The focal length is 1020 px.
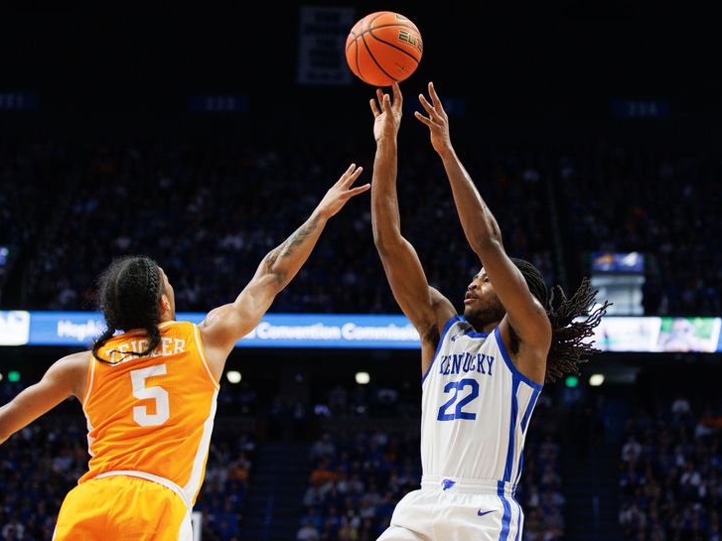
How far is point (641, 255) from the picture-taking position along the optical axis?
23078 mm

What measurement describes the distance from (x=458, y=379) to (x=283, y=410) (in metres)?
18.6

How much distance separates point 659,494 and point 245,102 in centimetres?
1532

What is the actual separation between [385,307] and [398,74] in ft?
52.1

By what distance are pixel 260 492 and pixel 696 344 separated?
30.5 ft

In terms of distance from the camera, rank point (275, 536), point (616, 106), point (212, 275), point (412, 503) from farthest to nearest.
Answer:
point (616, 106) → point (212, 275) → point (275, 536) → point (412, 503)

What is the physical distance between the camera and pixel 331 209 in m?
4.97

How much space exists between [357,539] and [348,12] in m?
14.5

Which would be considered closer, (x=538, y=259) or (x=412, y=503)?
(x=412, y=503)

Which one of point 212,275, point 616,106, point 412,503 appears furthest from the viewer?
point 616,106

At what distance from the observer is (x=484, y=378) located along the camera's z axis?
14.3 ft

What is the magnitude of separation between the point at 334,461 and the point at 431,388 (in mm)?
16740

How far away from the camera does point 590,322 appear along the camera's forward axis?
493 cm

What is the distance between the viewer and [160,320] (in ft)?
13.3

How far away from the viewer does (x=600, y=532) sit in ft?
63.3

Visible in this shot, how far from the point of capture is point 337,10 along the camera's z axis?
2687 centimetres

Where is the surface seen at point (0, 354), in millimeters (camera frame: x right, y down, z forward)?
(-8000, 1873, 22489)

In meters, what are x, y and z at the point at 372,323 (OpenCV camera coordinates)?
(0.25, 1.09, 21.06)

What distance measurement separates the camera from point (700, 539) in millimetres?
17998

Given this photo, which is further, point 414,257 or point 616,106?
point 616,106

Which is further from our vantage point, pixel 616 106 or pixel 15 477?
pixel 616 106

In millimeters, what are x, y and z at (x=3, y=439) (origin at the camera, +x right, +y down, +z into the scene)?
(-1405, 663, 3982)

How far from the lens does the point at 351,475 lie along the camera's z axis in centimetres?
2023
